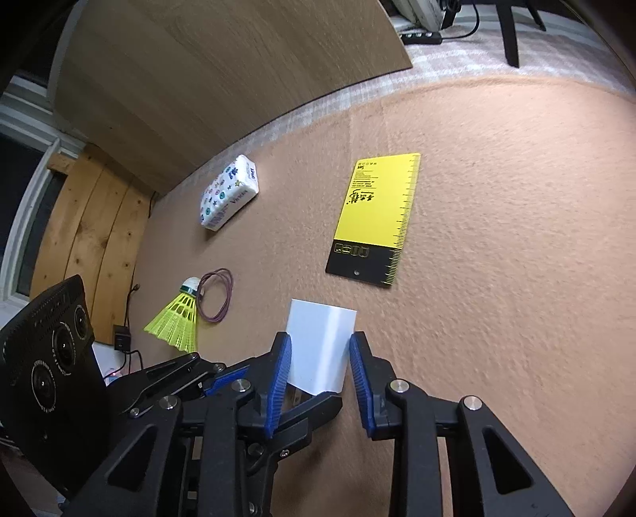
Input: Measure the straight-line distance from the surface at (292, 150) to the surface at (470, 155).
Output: They're about 170 mm apart.
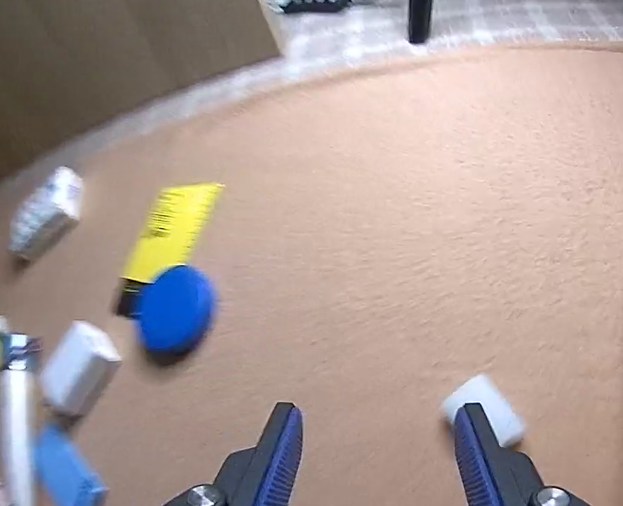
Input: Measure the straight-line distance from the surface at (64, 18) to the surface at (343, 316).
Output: They're about 394 mm apart.
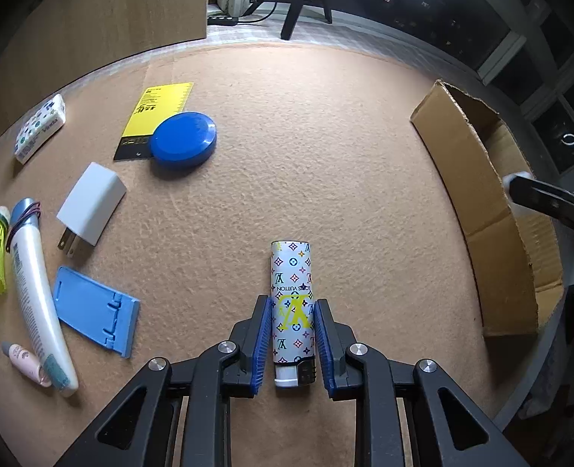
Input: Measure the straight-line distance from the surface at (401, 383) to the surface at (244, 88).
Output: They're about 239 mm apart.
